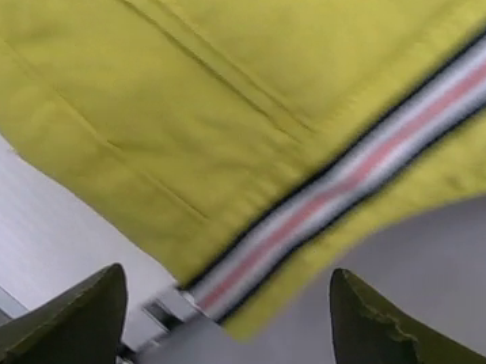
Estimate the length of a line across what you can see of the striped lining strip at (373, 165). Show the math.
Real span ~ 1.9 cm
Edge pixels: (353, 141), (389, 184)
Span in pixels = sqrt((389 - 353)**2 + (184 - 141)**2) = 56 px
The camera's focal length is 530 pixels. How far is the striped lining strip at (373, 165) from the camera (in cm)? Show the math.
Distance from the camera = focal length * real span / span in pixels = 530 * 1.9 / 56 = 18.0 cm
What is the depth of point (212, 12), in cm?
15.4
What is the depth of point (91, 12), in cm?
15.6
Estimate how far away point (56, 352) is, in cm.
9.6
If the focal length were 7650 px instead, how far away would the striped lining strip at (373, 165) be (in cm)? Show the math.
Distance from the camera = focal length * real span / span in pixels = 7650 * 1.9 / 56 = 259.6 cm
